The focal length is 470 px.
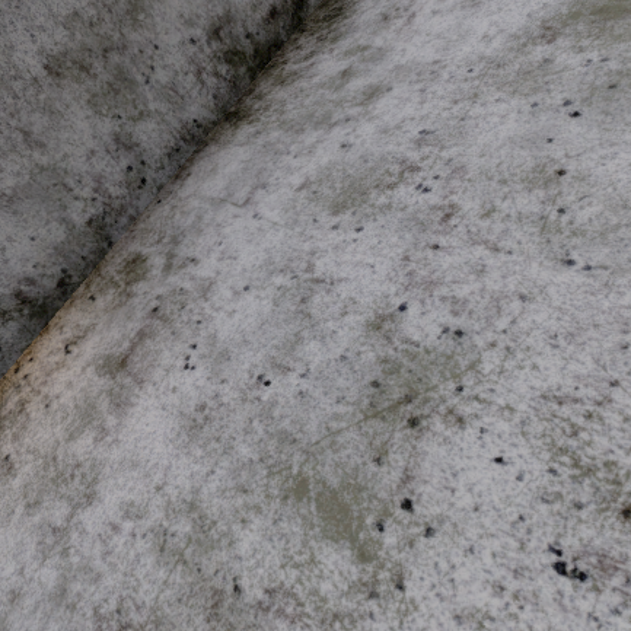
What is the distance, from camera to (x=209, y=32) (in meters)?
2.10

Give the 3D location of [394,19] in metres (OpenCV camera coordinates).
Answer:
(0.33, -1.21, 1.93)

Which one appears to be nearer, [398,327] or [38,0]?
[398,327]

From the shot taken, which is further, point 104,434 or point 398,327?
point 104,434

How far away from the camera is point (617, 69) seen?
3.77 ft

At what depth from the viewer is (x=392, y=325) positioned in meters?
1.05

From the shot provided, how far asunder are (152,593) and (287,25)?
8.04 ft

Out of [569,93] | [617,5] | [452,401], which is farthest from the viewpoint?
[617,5]

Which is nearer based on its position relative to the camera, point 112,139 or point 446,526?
point 446,526

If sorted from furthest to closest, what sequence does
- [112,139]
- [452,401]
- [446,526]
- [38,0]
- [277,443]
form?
[112,139] > [38,0] > [277,443] > [452,401] > [446,526]

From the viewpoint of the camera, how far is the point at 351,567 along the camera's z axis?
80 centimetres

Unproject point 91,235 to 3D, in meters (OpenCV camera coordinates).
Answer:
(-0.88, -0.32, 1.95)

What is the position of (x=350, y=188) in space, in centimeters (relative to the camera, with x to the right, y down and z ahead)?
(11, -38, 143)

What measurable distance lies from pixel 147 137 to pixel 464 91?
4.24 ft

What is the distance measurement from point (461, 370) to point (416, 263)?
327mm

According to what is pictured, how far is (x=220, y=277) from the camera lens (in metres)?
1.50

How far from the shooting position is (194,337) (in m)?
1.39

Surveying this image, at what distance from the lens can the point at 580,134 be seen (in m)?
1.09

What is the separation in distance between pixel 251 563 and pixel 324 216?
0.94 m

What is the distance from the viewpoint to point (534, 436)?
76 centimetres

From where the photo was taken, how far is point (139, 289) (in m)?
1.71

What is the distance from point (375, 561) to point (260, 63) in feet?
7.42

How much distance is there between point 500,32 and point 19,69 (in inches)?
63.1
